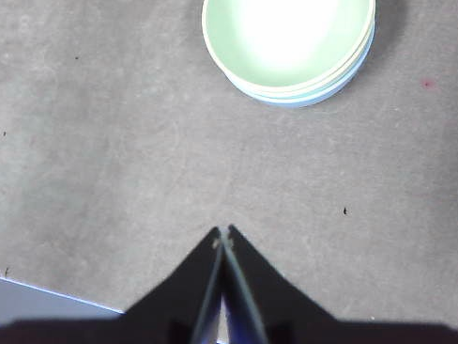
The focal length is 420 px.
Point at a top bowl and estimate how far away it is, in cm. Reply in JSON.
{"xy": [288, 8], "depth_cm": 42.3}
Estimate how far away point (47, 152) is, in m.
0.48
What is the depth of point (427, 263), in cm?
33.9
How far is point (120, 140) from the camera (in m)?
0.45
